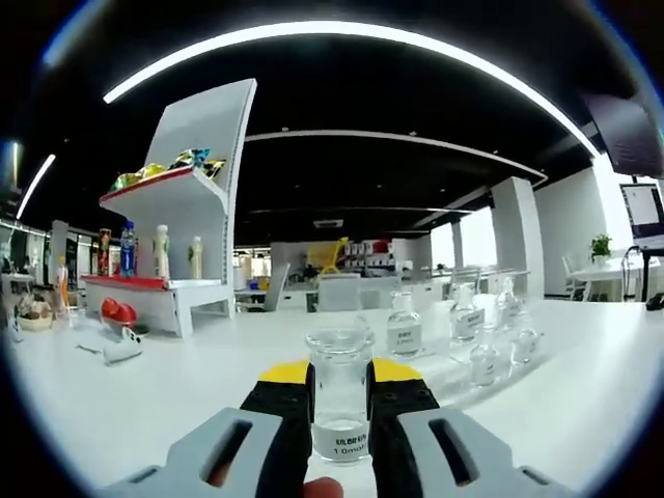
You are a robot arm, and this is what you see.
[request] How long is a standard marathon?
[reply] About 42.2 km
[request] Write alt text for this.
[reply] Fisheye view of a gripper holding a labelled clear bottle above a white table in an open room.
[request] Find the distance between the spot at pixel (x=198, y=376) and the camera. (in mm) Roughly is fine.
[reply] 289 millimeters
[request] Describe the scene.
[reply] A gripper with black and grey jaws and yellow parts holds a clear glass bottle with a printed label over a white table. More clear labelled bottles stand to the right, and a white shelf with drinks and snack bags stands to the left. Behind them is a large bright room with a black ceiling and curved-looking strip lights.
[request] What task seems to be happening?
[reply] The gripper seems to be picking up or placing a clear labelled bottle.
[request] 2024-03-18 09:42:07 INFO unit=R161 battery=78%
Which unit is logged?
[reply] R161
[request] Which lies at a shorter distance from the camera: the spot at pixel (x=320, y=382) or the white display shelf near (x=192, y=198)?
[reply] The spot at pixel (x=320, y=382)
